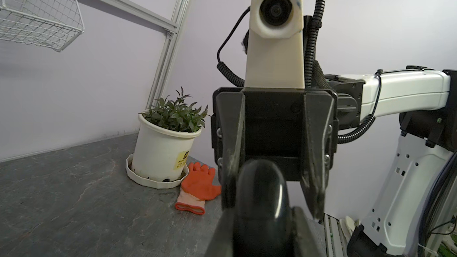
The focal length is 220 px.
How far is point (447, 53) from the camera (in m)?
0.67
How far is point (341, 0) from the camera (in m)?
0.73
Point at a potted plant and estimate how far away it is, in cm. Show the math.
Position in the image: (171, 121)
Edges: (140, 121), (191, 146)
Apparent size = √((191 − 140)² + (146 − 121)²) = 57 px
True size ≈ 13.9 cm
Depth = focal length × true size ÷ apparent size = 220 × 13.9 ÷ 57 = 53.6 cm
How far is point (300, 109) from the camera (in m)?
0.17
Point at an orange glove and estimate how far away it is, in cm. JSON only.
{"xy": [198, 185], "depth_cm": 59.7}
